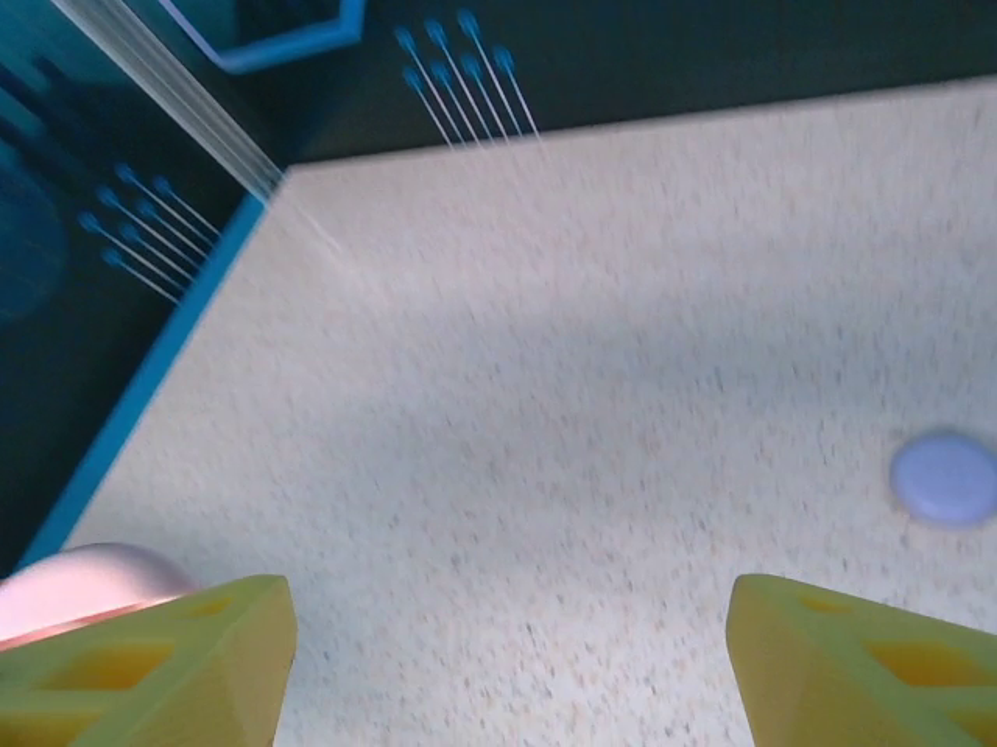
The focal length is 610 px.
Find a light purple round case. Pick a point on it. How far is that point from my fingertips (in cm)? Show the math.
Where the fingertips would meet: pixel (509, 605), depth ≈ 9.3 cm
Light purple round case: pixel (946, 478), depth ≈ 30.5 cm
Ahead = object depth - fingertip depth = 30.5 - 9.3 = 21.2 cm
Right of the fingertips ≈ 22.4 cm
Down from the fingertips ≈ 1.5 cm
Total distance = sqrt(ahead^2 + right^2 + down^2) = sqrt(21.2^2 + 22.4^2 + 1.5^2) = 30.9 cm
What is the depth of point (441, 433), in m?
0.484
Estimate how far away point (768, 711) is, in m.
0.081
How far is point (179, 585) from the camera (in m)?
0.121
